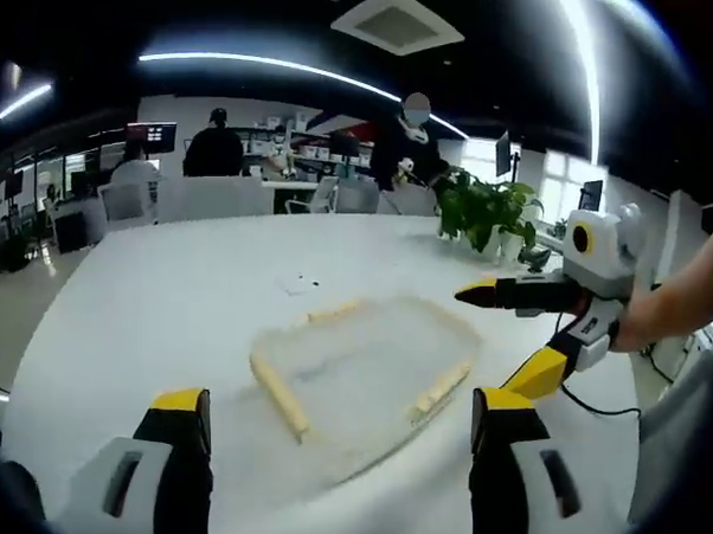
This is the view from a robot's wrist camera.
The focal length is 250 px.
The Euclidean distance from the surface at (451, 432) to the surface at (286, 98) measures 5548 mm.
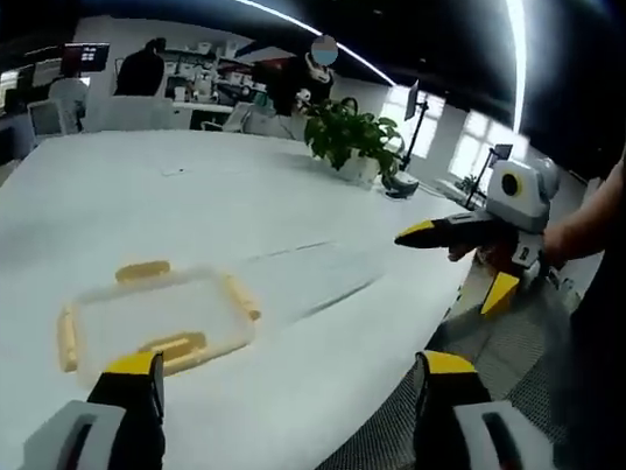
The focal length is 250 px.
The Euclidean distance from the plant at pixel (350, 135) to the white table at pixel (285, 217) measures 479 mm.
